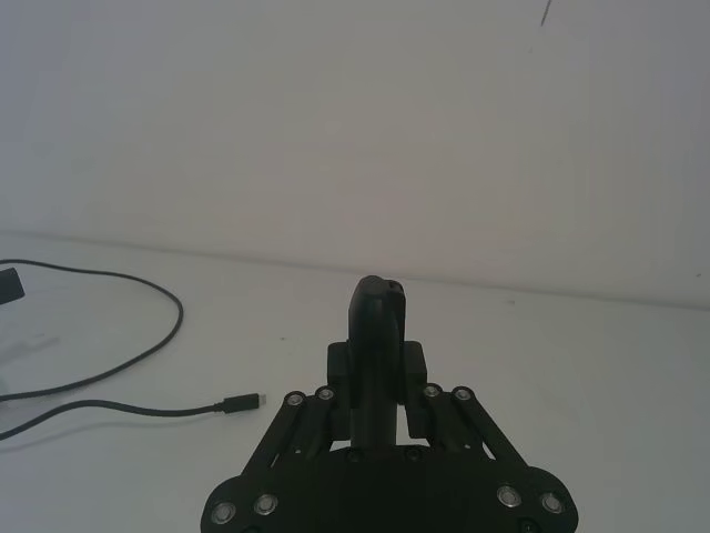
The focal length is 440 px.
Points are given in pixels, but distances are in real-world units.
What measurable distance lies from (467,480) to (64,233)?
0.758m

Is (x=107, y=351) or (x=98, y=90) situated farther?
(x=98, y=90)

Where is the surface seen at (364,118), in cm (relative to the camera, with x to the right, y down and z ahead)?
(0.9, -17.7, 51.9)

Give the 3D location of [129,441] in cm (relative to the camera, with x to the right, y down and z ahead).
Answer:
(-17.6, 13.5, 33.3)

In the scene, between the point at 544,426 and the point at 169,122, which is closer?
the point at 544,426

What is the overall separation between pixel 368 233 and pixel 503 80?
244 mm

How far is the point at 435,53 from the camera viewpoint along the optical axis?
1.533ft

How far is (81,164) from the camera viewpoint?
61.9cm

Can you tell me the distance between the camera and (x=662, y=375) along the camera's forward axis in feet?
1.382

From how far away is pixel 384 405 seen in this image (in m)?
0.154

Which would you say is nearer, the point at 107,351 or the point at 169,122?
the point at 107,351

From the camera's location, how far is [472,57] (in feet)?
1.515

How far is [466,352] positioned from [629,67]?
33.4cm

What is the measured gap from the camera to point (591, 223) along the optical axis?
0.527 metres

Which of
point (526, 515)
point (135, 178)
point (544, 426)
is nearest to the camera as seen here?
point (526, 515)

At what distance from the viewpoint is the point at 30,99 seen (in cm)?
58.4

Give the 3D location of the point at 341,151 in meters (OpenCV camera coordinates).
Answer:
(-0.020, -0.144, 0.545)

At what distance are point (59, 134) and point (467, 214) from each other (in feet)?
1.869

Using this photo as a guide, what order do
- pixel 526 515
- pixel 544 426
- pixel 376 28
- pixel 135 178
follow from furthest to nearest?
pixel 135 178 > pixel 376 28 > pixel 544 426 > pixel 526 515

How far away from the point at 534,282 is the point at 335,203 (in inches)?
11.21

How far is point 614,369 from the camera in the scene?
0.426 meters

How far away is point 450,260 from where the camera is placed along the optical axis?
583 mm

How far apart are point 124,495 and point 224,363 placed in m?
0.136
